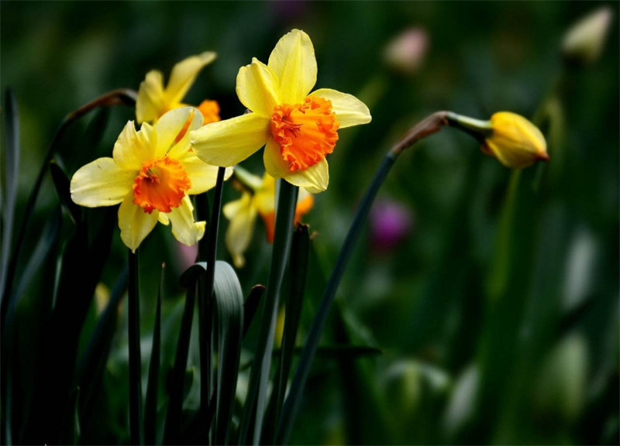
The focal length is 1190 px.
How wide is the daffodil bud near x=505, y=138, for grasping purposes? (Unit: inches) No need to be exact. about 1 inch
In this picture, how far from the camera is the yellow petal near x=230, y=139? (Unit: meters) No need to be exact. about 0.55 meters
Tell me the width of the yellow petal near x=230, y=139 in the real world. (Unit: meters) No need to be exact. about 0.02 meters
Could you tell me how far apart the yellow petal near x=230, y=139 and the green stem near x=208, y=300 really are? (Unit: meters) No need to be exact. about 0.08 meters
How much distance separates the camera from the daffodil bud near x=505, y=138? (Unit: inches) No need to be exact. about 24 inches
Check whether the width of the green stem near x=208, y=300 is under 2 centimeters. yes
